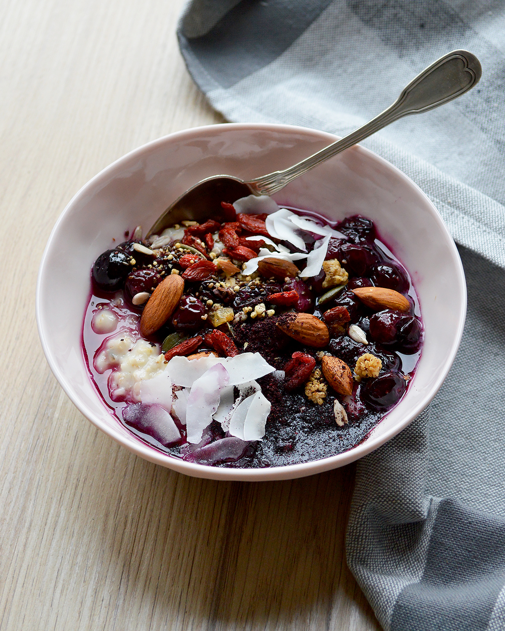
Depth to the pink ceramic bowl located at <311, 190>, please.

I'd estimate 32.0 cm.

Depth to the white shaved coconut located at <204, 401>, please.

I'd estimate 26.9 cm.

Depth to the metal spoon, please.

I'd estimate 28.9 cm.

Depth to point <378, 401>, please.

I'd estimate 27.5 cm.

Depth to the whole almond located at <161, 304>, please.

I'd estimate 28.8 cm.

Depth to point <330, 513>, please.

I'd estimate 28.3 cm.

